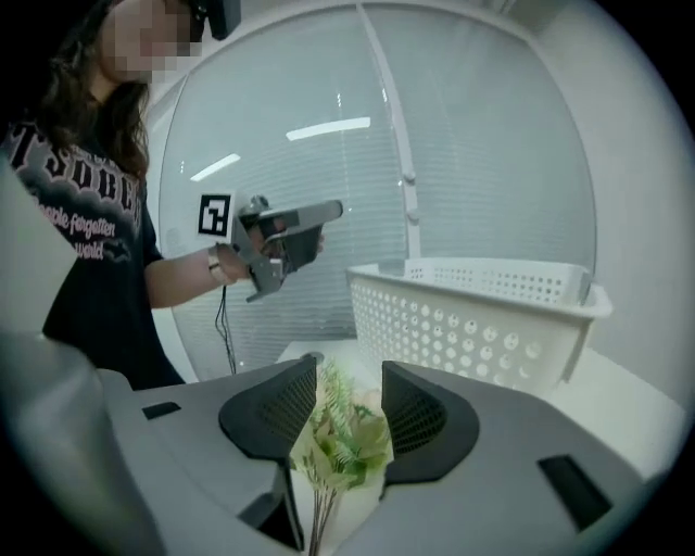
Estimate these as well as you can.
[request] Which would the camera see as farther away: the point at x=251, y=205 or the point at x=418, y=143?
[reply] point at x=418, y=143
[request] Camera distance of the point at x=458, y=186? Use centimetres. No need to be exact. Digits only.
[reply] 38
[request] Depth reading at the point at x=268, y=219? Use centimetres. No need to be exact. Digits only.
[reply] 19
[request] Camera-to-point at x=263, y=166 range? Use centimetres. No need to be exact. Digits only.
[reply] 43
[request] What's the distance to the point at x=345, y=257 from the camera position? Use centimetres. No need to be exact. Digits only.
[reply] 47
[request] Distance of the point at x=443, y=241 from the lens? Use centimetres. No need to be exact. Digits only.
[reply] 42
